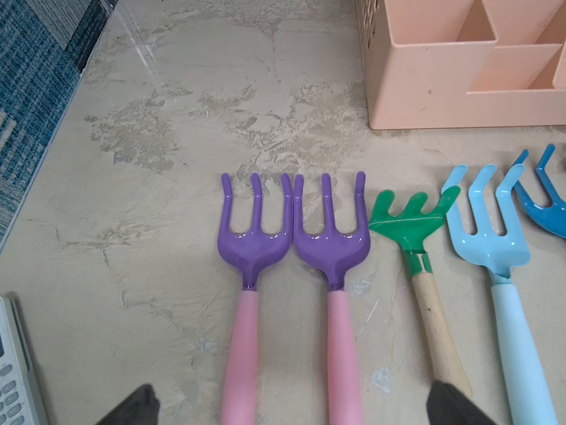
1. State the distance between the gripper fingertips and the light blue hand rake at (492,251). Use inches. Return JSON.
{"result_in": 9.4}
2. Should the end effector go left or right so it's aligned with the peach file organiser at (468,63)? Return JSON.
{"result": "right"}
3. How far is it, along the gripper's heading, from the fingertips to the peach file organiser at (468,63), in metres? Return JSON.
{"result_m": 0.212}
